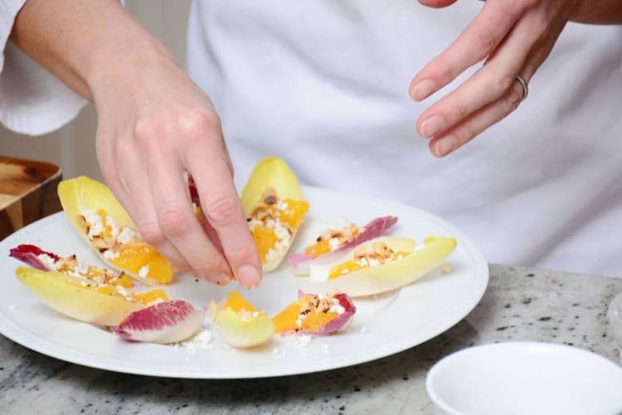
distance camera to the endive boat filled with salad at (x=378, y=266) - 912 millimeters
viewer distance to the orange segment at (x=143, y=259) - 953 millimeters
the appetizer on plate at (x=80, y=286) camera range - 872 millimeters
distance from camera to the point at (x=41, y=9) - 1019 millimeters
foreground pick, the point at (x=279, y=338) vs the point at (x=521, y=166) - The point at (x=279, y=338)
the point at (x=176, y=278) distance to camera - 961 millimeters
